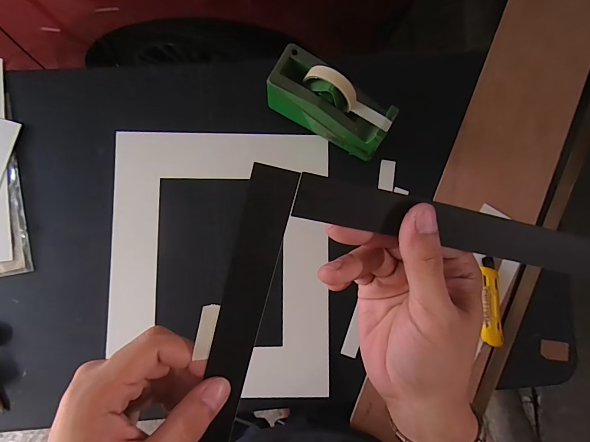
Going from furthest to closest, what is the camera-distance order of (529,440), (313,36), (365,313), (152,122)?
(529,440)
(313,36)
(152,122)
(365,313)

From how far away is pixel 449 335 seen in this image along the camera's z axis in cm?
18.2

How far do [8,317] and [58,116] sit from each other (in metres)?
0.34

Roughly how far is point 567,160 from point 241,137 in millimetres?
594

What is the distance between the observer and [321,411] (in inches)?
22.59

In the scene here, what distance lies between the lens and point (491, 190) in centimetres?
59.7

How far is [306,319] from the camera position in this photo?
22.65 inches

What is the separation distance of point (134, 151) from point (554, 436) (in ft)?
5.83

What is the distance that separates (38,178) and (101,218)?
13.0 centimetres

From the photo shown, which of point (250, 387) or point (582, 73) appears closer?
point (250, 387)

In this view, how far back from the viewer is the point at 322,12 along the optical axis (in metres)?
0.89

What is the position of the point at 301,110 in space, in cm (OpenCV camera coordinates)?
(1.1, -18.0, 55.9)

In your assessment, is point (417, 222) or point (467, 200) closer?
point (417, 222)

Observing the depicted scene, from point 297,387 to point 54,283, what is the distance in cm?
44.0

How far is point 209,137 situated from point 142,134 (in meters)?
0.11

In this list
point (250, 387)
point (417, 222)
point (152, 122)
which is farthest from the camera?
point (152, 122)

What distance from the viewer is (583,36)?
63.2cm

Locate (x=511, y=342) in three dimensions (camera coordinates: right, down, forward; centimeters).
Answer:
(37.2, 21.0, 59.0)

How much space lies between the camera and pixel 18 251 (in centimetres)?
57.3

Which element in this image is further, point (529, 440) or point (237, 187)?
point (529, 440)

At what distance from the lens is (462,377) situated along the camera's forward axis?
0.636ft

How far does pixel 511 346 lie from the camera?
590mm

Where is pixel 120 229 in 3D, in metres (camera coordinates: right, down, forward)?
(-0.296, 0.014, 0.584)
